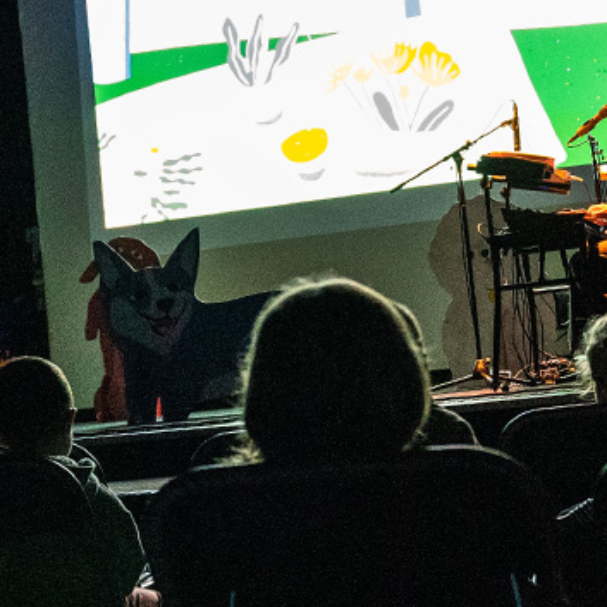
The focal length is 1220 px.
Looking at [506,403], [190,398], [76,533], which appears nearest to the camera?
[76,533]

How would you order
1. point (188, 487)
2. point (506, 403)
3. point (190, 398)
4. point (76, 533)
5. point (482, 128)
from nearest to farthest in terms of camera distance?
point (188, 487) < point (76, 533) < point (506, 403) < point (190, 398) < point (482, 128)

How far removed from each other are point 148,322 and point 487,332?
2667mm

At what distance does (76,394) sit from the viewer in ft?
25.0

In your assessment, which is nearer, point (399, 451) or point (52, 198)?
point (399, 451)

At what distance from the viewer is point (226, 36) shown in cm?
727

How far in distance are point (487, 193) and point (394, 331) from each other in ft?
14.0

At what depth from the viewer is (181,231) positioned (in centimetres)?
747

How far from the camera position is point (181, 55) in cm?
738

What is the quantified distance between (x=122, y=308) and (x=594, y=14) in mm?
3236

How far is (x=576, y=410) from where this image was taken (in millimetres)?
2378

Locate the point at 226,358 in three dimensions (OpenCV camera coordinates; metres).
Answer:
(-0.34, 0.24, 5.32)

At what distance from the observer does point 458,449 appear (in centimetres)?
137

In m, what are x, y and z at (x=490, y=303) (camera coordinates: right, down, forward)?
(1.08, 0.01, 7.16)

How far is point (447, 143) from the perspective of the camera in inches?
272

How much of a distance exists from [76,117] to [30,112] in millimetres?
349

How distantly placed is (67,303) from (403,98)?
243 cm

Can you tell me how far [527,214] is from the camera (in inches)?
218

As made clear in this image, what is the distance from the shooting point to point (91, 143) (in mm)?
7673

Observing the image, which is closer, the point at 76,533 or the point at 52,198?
the point at 76,533

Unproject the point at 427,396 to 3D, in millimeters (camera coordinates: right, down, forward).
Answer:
(161, 122, 1594)

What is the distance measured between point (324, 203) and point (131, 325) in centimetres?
226
